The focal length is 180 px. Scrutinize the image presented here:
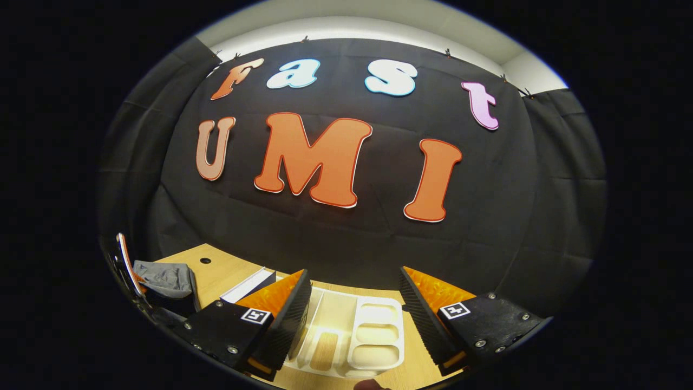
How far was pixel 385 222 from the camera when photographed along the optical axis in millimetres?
540

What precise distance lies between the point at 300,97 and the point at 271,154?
9.73 inches

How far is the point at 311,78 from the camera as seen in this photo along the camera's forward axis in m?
0.474

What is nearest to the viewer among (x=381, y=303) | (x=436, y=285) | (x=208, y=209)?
(x=436, y=285)

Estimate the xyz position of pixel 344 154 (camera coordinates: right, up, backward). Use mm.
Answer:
(-11, 153, -497)

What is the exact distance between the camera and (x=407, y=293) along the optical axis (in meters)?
0.111

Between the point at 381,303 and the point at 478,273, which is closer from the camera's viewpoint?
the point at 381,303

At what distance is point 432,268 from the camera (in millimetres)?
566

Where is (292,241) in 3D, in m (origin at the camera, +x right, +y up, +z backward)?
(-0.204, -0.175, -0.595)

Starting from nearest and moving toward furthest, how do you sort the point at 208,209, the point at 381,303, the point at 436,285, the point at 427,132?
the point at 436,285 < the point at 381,303 < the point at 427,132 < the point at 208,209

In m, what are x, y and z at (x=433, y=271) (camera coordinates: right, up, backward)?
(0.337, -0.321, -0.568)

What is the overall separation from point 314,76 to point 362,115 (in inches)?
10.69

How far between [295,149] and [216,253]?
0.691 metres

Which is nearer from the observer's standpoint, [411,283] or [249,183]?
[411,283]

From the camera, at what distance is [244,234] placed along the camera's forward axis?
2.027 ft

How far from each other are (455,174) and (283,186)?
570 mm

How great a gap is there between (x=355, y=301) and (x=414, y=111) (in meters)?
0.630

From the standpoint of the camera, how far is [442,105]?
17.62 inches

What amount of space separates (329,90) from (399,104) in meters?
0.237

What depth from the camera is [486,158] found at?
0.469 metres

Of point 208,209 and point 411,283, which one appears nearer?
point 411,283

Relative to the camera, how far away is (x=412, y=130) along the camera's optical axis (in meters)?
0.471

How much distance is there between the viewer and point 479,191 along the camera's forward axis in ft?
1.619
